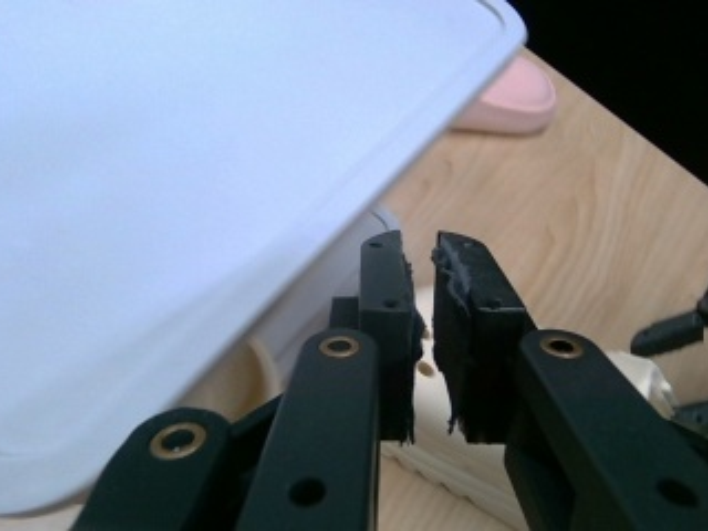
<question>From this vantage point, how far off is the lid at <122, 200>?</question>
<answer>About 4.8 inches.</answer>
<question>Please report the distance between the lens and the spot at <693, 352>.</question>
<answer>The depth is 14.3 inches.</answer>
<question>If I'm looking through this camera, how far away is the spot at <308, 368>?</question>
<answer>Its depth is about 2.7 inches.</answer>
<question>Farther one, the spot at <18, 355> or the spot at <589, 321>?</question>
<answer>Looks like the spot at <589, 321>.</answer>
<question>Please compare the spot at <209, 40> and the spot at <523, 38> and say which is nearer to the camera.</question>
<answer>It's the spot at <209, 40>.</answer>
<question>How far would I have to move to get from the spot at <209, 40> to the lid at <122, 200> in a straight line?</question>
<answer>The distance is about 2.5 inches.</answer>
<question>how far away is the spot at <18, 355> from the spot at <308, 368></question>
<answer>Roughly 2.7 inches in a straight line.</answer>
<question>depth from camera for the spot at <182, 394></question>
<answer>I'd say 4.0 inches.</answer>
